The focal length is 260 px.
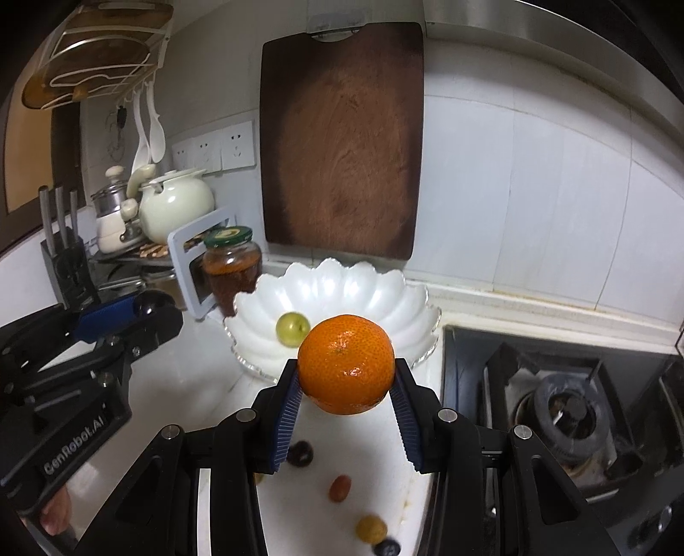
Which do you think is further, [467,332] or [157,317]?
[467,332]

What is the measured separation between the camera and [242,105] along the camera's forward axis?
1.220 ft

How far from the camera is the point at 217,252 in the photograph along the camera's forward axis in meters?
0.364

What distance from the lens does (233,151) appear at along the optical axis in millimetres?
422

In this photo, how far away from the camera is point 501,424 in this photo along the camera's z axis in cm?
20.3

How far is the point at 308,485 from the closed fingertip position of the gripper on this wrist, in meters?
0.167

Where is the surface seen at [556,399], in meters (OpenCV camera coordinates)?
(0.244, 0.123, 0.215)

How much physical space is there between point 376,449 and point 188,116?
2.260 feet

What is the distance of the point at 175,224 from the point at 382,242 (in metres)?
0.361

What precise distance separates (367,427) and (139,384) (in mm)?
330

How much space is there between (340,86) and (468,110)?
0.191 m

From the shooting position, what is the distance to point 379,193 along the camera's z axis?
0.368m

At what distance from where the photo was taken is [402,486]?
198 mm

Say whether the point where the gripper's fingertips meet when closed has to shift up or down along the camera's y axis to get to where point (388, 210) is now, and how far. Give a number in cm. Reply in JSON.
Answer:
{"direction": "up", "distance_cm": 16.1}

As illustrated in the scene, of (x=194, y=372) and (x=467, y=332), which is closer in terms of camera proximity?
(x=194, y=372)

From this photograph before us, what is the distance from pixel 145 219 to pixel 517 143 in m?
0.628

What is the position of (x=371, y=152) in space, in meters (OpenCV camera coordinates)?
(0.036, -0.204, 0.341)

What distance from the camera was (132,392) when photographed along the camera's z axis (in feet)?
0.884

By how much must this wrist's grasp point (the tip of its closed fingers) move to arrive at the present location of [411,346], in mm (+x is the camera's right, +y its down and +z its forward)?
(86, 33, 207)

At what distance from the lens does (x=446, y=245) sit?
408mm

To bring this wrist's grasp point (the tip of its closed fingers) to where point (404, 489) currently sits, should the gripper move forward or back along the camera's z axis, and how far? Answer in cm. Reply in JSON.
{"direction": "forward", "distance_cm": 6.6}

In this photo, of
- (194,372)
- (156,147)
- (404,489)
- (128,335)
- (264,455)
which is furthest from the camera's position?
(156,147)

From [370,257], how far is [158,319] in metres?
0.385

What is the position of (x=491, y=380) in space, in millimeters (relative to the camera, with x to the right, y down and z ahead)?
(172, 102, 265)

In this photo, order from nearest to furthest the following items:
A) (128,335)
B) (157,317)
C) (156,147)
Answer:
(128,335), (157,317), (156,147)

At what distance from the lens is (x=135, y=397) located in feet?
0.864

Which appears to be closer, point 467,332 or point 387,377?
point 387,377
